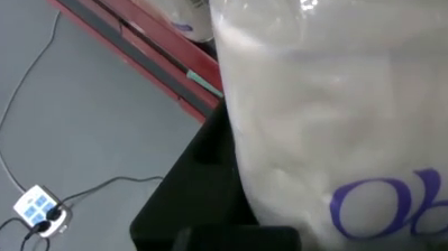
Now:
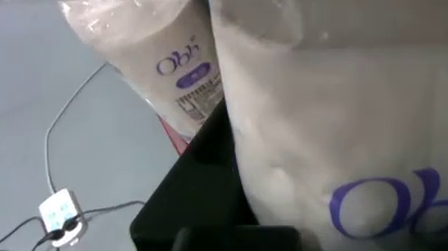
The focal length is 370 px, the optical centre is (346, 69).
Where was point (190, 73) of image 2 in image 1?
out of view
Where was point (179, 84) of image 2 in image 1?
out of view
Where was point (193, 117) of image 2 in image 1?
out of view
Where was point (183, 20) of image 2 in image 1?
out of view
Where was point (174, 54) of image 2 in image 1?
out of view
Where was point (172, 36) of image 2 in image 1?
out of view
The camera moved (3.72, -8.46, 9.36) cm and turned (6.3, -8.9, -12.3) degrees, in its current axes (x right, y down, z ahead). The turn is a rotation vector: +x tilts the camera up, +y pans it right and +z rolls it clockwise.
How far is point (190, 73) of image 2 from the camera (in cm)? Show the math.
Same point in image 1: out of view, so can't triangulate
Estimated depth ~ 23.8 cm
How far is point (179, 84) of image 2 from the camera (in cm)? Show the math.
Same point in image 1: out of view, so can't triangulate
Estimated depth ~ 23.9 cm
